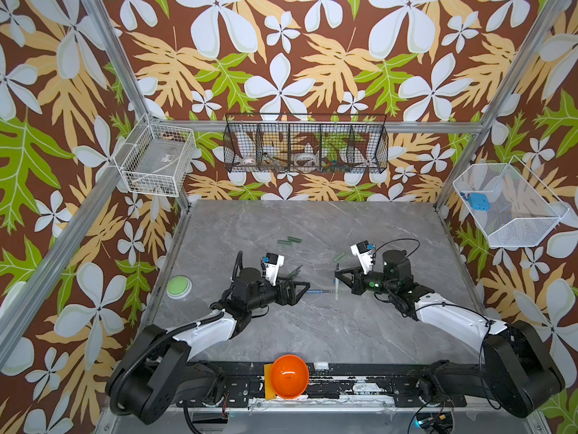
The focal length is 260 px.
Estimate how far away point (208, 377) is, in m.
0.617
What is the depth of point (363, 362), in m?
0.825
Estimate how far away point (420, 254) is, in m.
1.064
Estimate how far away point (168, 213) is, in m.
1.132
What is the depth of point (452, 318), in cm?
53.5
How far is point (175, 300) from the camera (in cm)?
92.9
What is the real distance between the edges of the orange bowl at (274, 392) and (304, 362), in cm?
11.2
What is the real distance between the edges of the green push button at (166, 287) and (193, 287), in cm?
9.5
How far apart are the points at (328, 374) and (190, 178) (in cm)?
93.8
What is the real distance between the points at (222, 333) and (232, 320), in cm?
3.7
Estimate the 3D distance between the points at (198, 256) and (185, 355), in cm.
65.5
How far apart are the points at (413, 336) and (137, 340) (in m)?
0.779
